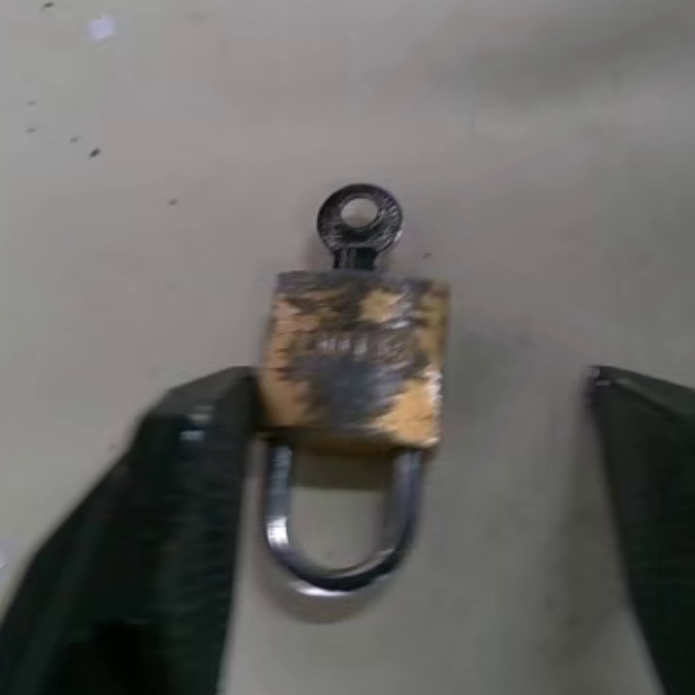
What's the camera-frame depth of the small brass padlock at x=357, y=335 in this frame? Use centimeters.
About 10.6 centimeters.
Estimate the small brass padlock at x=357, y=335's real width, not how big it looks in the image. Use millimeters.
About 24 millimeters.
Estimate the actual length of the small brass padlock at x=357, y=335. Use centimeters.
About 5.6 centimeters.
